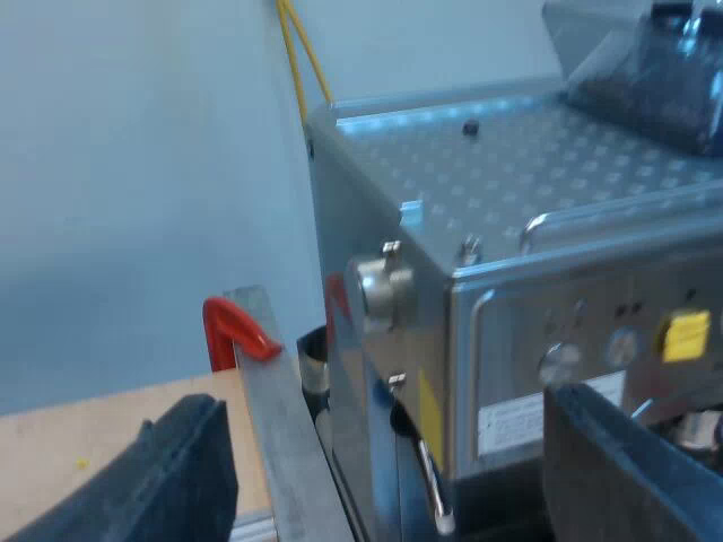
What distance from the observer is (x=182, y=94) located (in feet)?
3.63

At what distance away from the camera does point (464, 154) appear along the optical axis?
371 mm

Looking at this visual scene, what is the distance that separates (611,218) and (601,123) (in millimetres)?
152

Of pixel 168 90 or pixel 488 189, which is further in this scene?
pixel 168 90

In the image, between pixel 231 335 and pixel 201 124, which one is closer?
pixel 231 335

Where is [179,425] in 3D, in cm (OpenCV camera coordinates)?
(-2.8, 2.0, 10.1)

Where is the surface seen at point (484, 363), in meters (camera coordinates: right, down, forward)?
(0.044, 0.029, 0.268)

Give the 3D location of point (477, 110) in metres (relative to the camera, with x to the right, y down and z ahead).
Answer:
(0.068, -0.113, 0.437)

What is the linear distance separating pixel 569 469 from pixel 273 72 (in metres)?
1.11

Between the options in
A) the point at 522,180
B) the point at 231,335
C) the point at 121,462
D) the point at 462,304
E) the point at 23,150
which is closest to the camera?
the point at 121,462

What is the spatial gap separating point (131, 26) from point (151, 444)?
1.09 m

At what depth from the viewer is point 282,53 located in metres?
1.13

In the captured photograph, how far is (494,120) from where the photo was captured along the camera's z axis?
0.42 metres

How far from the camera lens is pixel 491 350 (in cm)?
26.6

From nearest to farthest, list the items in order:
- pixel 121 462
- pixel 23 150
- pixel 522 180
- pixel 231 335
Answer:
pixel 121 462 < pixel 522 180 < pixel 231 335 < pixel 23 150

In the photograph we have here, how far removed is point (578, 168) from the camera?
33.9cm

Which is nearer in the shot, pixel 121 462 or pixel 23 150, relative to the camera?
pixel 121 462

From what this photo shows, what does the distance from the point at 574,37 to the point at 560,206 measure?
17.1cm

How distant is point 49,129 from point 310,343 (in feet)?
2.23

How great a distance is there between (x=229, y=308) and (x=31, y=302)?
0.61 metres

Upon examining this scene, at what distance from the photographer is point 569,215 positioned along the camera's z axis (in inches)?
10.79

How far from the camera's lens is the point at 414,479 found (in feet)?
1.45

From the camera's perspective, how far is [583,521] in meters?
0.10
